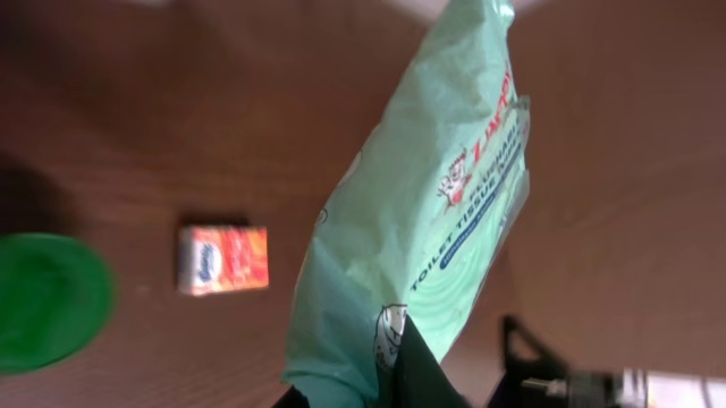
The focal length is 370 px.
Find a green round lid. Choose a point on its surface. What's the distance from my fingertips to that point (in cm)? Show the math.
Where the fingertips would meet: pixel (361, 334), depth: about 9.5 cm
Green round lid: pixel (57, 290), depth: about 23.5 cm
Forward = object depth - fingertip depth = 23.5 - 9.5 = 14.0 cm
Right of the fingertips: about -19.8 cm
Down from the fingertips: about 2.2 cm
Straight-line distance = sqrt(forward^2 + right^2 + down^2) = sqrt(14.0^2 + (-19.8)^2 + 2.2^2) = 24.3 cm
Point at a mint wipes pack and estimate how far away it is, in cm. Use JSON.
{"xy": [420, 211], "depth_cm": 8.1}
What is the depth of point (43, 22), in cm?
26.5
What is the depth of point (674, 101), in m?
0.659
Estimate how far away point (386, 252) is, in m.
0.076
